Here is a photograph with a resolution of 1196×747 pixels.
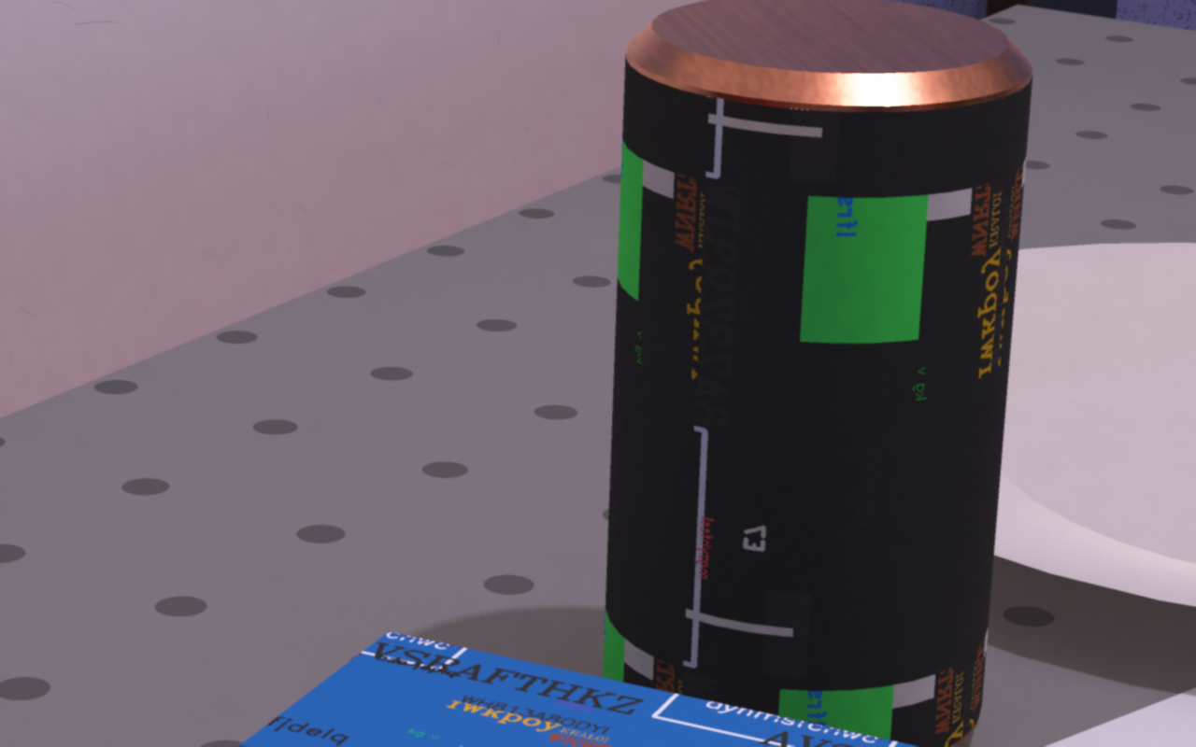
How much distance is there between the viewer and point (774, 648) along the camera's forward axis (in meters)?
0.50

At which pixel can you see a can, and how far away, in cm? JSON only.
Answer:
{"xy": [814, 359], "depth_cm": 47.9}

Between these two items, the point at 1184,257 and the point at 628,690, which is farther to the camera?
the point at 1184,257

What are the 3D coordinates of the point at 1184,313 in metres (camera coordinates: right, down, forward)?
(0.140, -0.014, 0.732)

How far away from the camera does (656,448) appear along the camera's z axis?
498mm

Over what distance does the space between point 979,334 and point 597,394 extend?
212 millimetres

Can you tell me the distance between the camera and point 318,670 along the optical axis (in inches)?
21.52

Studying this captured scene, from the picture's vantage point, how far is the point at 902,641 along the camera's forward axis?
1.637 ft

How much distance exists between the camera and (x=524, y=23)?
0.99 meters

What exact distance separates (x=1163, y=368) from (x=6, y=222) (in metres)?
0.30

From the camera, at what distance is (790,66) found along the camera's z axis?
472 millimetres

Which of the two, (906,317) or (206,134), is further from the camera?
(206,134)

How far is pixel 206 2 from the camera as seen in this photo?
842 mm

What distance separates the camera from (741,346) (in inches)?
18.96

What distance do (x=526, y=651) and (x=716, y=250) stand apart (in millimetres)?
110

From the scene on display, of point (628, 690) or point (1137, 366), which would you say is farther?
point (1137, 366)

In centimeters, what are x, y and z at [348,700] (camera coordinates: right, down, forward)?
(-3.6, 4.8, 44.5)

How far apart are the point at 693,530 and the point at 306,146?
42.3 centimetres
